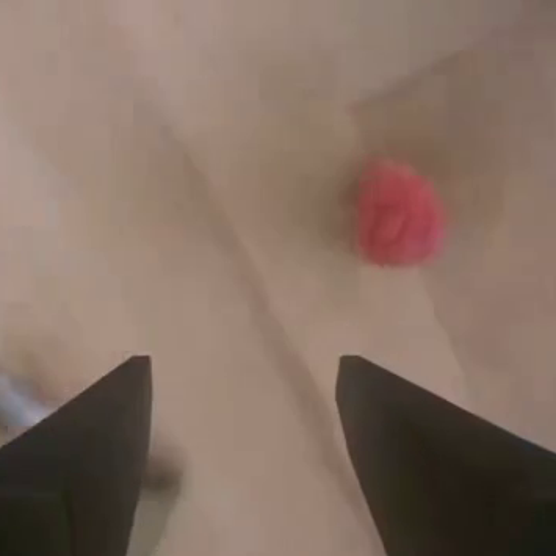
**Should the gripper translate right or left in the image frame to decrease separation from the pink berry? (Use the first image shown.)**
Right.

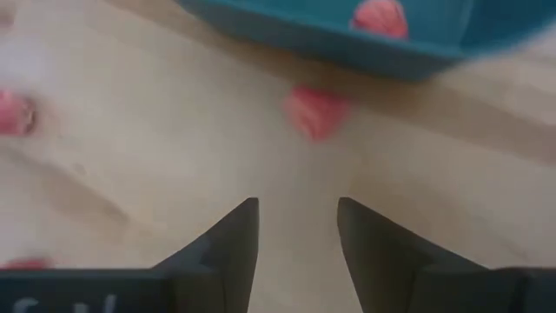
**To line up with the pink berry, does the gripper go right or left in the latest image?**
Left.

